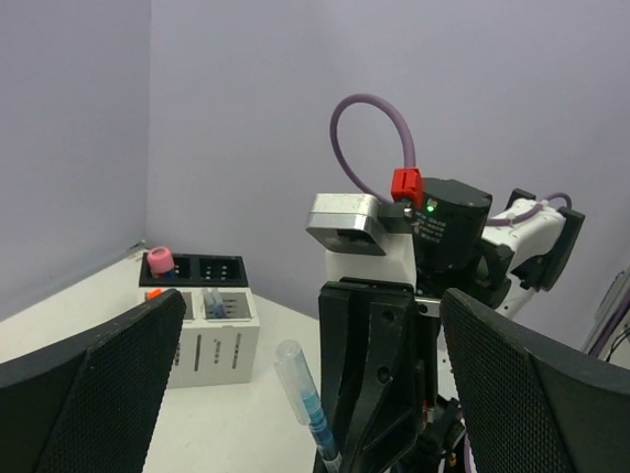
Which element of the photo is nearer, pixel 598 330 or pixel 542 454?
pixel 542 454

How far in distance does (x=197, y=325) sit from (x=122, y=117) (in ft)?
1.754

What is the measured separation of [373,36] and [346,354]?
0.669 meters

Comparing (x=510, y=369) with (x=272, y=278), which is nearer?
(x=510, y=369)

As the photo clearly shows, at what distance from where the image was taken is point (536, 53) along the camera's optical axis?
0.675 m

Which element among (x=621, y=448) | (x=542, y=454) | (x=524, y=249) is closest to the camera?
(x=621, y=448)

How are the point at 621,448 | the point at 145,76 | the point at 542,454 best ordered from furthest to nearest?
the point at 145,76 → the point at 542,454 → the point at 621,448

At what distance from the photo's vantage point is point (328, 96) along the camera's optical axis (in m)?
0.832

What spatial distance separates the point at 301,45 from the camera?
32.35 inches

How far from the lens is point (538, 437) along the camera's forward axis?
0.264 feet

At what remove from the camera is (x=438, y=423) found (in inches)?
22.77

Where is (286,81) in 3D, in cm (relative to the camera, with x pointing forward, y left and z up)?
(85.5, 5.5, 30.6)

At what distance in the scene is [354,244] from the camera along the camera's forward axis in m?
0.254

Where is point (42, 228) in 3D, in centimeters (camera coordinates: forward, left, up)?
(84.5, 52.8, 1.5)

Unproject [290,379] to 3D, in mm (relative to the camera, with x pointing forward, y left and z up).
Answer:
(185, 11, -62)

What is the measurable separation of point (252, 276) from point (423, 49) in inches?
24.38

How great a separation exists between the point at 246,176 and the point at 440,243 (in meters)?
0.714

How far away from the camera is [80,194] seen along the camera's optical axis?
0.908 metres

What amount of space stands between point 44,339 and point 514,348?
0.848m

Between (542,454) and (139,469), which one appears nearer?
(542,454)

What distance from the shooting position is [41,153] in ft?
2.599

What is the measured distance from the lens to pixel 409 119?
0.787m

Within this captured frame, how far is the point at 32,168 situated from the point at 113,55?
27.4 centimetres
